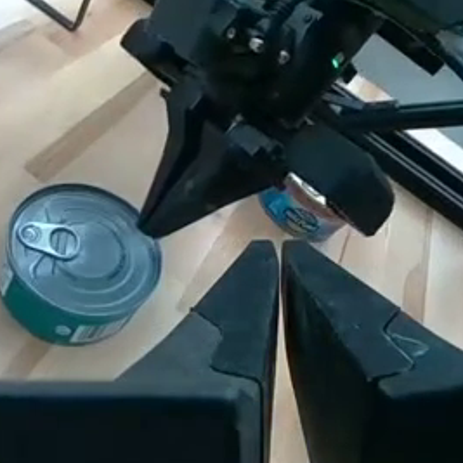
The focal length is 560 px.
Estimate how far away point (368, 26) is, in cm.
28.9
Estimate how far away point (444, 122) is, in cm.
54.4
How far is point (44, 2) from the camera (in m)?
0.495
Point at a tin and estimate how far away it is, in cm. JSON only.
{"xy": [78, 262], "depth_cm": 29.4}
